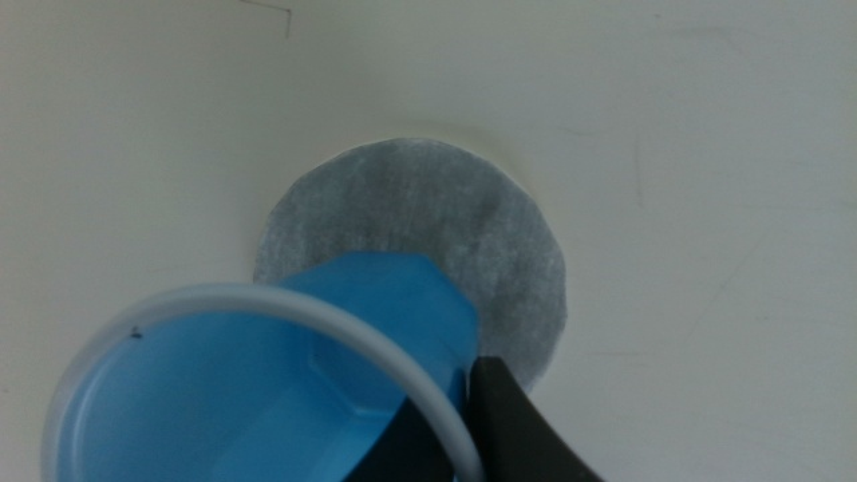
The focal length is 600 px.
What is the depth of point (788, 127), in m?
0.17
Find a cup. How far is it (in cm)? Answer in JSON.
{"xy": [255, 394], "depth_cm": 16.7}
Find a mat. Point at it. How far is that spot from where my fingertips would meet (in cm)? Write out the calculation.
Where the fingertips would meet: at (461, 401), depth ≈ 11.9 cm
Mat: at (442, 220), depth ≈ 17.3 cm
Forward = object depth - fingertip depth = 17.3 - 11.9 = 5.4 cm
Right of the fingertips ≈ -0.2 cm
Down from the fingertips ≈ -3.7 cm
Straight-line distance = sqrt(forward^2 + right^2 + down^2) = sqrt(5.4^2 + (-0.2)^2 + (-3.7)^2) = 6.5 cm
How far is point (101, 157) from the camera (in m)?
0.18
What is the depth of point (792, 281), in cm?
17.2
